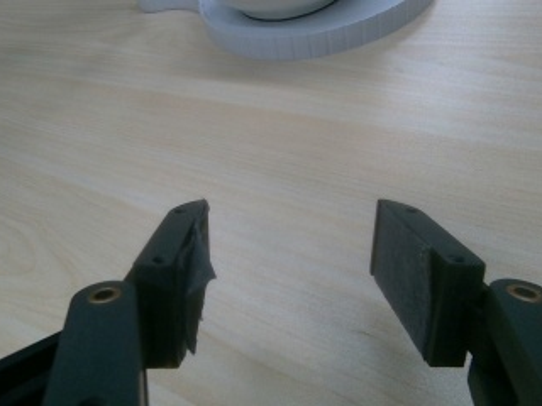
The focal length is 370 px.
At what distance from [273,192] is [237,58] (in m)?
0.120

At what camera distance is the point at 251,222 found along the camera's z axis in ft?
0.534

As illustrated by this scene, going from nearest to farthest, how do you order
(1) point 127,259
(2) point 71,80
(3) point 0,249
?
1. (1) point 127,259
2. (3) point 0,249
3. (2) point 71,80

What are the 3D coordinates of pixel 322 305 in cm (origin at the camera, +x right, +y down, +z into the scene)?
(1.9, 3.7, 13.5)

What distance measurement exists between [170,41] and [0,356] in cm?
23.2

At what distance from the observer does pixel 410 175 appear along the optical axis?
16.1 centimetres

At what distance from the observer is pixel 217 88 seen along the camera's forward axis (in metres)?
0.229

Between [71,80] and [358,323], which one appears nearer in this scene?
[358,323]

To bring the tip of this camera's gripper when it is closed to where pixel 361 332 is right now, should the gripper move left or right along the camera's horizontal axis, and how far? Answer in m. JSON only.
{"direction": "right", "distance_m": 0.026}

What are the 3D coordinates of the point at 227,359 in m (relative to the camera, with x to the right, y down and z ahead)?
(-0.015, 0.055, 0.129)

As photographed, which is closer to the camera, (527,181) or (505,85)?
(527,181)

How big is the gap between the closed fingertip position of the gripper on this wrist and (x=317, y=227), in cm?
4.5

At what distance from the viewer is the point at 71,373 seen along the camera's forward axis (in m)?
0.047

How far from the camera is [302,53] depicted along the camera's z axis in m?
0.225

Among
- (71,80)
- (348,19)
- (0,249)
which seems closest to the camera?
(0,249)

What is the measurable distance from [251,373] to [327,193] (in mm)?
80

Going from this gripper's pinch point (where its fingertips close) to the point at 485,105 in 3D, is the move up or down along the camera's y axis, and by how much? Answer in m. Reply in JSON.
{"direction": "up", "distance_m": 0.052}

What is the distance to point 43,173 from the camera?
21.5cm

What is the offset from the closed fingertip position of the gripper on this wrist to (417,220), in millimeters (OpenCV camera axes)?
(28, -2, -28)

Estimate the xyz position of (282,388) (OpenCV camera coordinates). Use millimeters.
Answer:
(4, 61, 121)

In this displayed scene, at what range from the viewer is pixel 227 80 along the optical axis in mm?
232

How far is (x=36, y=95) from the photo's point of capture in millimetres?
274

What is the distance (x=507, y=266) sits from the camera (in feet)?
0.426

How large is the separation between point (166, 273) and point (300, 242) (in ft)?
0.295

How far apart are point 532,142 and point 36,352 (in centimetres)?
18.6

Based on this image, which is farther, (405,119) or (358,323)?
(405,119)

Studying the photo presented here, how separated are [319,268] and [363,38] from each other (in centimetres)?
15.1
